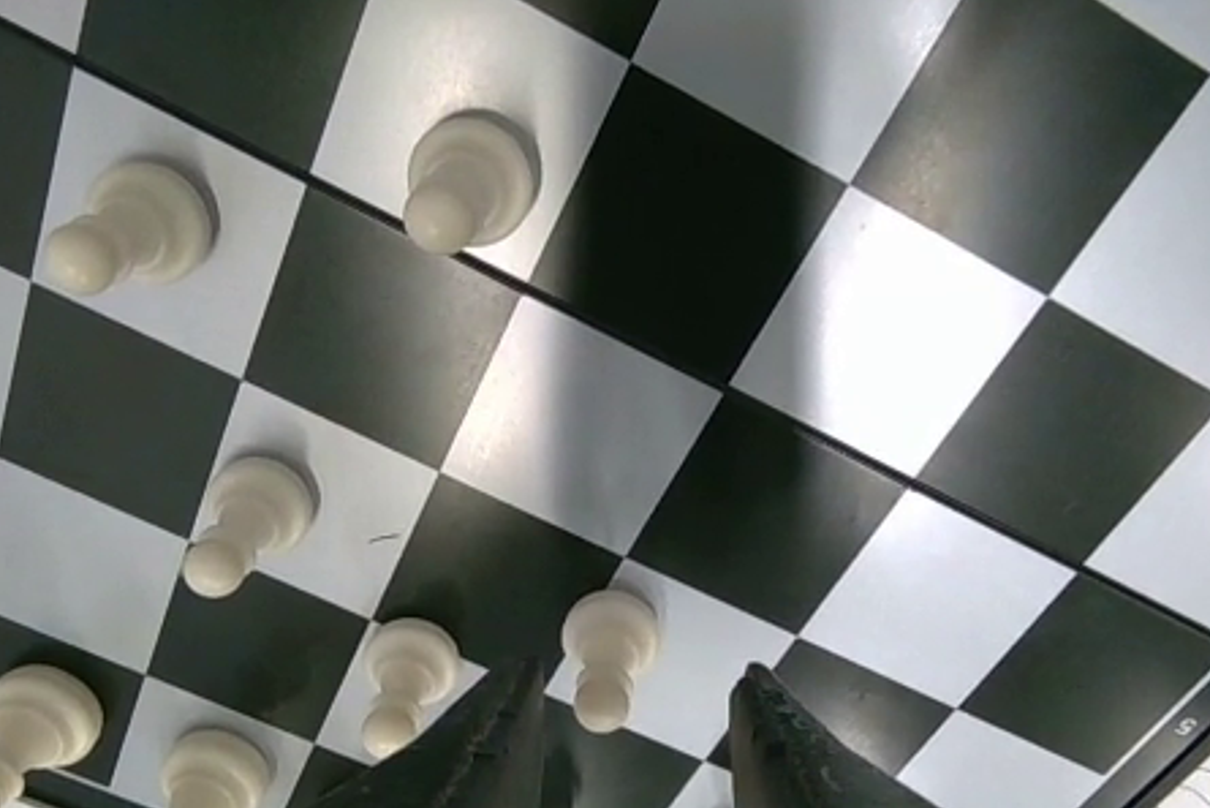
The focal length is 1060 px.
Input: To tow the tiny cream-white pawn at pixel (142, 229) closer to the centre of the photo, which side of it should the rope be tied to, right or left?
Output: right
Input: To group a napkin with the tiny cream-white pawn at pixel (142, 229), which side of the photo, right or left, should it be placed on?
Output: left
